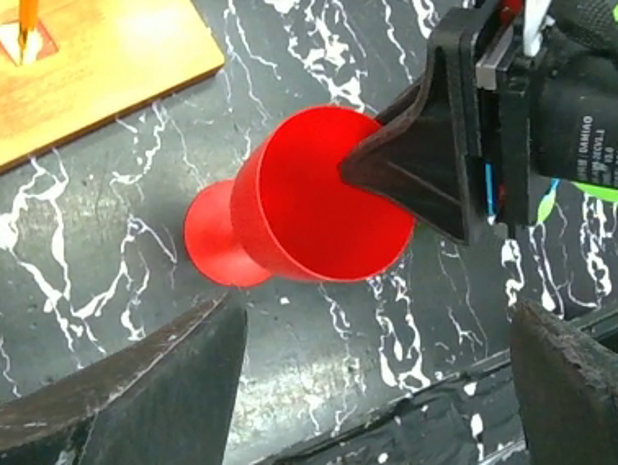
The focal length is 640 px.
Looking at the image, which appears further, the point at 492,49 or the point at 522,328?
the point at 492,49

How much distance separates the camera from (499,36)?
0.685 ft

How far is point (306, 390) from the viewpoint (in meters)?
0.454

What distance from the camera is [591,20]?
0.216 m

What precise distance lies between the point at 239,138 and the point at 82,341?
169mm

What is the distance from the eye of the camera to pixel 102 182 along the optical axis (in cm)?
42.0

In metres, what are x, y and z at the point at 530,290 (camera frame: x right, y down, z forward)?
(0.196, 0.052, 0.551)

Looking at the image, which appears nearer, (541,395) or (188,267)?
(541,395)

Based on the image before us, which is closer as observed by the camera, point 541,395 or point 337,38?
point 541,395

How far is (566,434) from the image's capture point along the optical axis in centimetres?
9.7

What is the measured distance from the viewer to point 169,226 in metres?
0.433

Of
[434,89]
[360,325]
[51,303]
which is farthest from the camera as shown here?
[360,325]

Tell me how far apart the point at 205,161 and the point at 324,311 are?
0.445ft

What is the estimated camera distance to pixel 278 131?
0.298 metres

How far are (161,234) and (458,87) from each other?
26.5 cm

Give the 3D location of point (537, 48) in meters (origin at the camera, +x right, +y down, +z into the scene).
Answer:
(0.076, -0.062, 0.207)

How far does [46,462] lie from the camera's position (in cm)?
6.6

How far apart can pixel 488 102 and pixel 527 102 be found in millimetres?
16

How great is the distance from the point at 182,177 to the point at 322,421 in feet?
0.640

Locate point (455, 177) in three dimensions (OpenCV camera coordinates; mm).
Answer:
(60, -23, 259)

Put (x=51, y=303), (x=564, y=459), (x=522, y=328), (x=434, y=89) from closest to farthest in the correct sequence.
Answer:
(x=564, y=459) → (x=522, y=328) → (x=434, y=89) → (x=51, y=303)

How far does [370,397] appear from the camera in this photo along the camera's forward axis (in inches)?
18.62

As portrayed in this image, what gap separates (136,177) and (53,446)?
37.5 centimetres
